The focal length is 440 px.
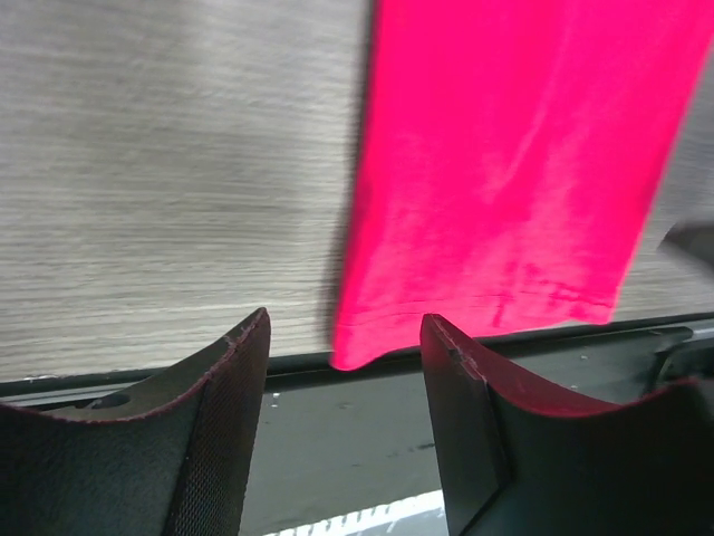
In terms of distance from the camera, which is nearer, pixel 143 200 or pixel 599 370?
pixel 143 200

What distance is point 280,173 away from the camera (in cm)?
17.9

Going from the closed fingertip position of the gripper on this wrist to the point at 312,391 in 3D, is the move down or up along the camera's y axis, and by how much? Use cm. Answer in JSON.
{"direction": "down", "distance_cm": 4.5}

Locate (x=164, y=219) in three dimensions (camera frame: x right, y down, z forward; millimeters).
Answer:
(-74, -20, 168)

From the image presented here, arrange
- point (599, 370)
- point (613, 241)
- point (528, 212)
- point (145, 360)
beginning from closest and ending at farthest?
point (145, 360) → point (528, 212) → point (613, 241) → point (599, 370)

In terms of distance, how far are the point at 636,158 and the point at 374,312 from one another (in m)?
0.182

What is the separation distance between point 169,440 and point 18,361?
14.3cm

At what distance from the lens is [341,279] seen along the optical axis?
0.210 m

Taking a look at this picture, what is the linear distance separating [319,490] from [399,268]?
149 millimetres

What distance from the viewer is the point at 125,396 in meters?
0.079

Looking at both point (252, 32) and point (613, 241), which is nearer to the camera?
point (252, 32)

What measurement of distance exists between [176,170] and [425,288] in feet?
0.416

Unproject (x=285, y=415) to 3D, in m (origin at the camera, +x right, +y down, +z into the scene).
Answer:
(-0.038, 0.076, 0.229)

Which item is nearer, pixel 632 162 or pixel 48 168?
pixel 48 168

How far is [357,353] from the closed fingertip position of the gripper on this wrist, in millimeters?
68

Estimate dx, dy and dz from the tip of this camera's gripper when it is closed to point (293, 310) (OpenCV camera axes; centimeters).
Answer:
(-2.7, 0.1, 5.8)

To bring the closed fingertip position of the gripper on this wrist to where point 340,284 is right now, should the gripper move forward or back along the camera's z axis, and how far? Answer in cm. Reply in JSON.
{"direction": "forward", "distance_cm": 6.2}

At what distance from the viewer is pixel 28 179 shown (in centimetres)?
14.5

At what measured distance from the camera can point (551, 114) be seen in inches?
8.61

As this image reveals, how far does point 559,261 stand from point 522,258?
0.033 meters

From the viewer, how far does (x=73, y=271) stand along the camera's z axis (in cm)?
16.2

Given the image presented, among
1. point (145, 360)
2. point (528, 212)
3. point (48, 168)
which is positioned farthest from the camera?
point (528, 212)

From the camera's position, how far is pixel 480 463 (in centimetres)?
8.5

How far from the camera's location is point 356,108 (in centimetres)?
18.0

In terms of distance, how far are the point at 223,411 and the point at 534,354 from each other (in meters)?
0.250

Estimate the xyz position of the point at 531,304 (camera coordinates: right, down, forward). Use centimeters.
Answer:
(10.4, 2.0, 26.2)

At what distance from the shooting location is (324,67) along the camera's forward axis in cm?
16.9
